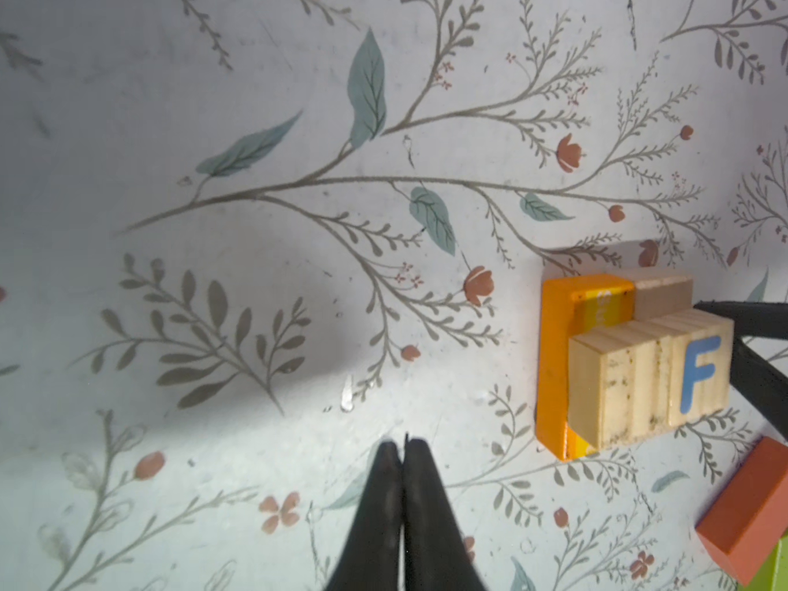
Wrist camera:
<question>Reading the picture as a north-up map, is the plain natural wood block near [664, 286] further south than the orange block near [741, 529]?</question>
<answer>no</answer>
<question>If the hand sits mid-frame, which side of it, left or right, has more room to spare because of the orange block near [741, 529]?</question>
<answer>left</answer>
